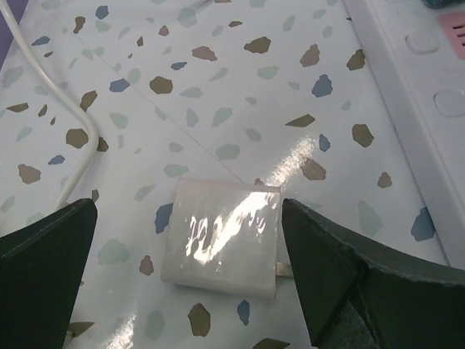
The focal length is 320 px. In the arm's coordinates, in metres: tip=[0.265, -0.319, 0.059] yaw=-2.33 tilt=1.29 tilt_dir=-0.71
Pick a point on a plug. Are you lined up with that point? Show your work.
Plug: at (226, 237)
Where the gripper would land if lowered vertically: (195, 216)
Offset right in the picture ≈ 0.016 m
Offset up in the picture ≈ -0.011 m
Picture right, in the arm's axes = (cos(yaw), sin(yaw)) = (cos(-2.33), sin(-2.33)) = (-0.688, -0.725)
Picture up, in the arm's axes = (-sin(yaw), cos(yaw)) = (0.725, -0.688)
Move = offset right × picture right + offset up × picture up = 0.016 × (-0.688, -0.725) + (-0.011) × (0.725, -0.688) = (-0.019, -0.004) m
New position = tip + move = (0.265, -0.319) + (-0.019, -0.004) = (0.246, -0.323) m
Length of the move = √((-0.019)² + (-0.004)²) = 0.019 m
Lined up (within 0.02 m)? 0.019 < 0.02, so yes
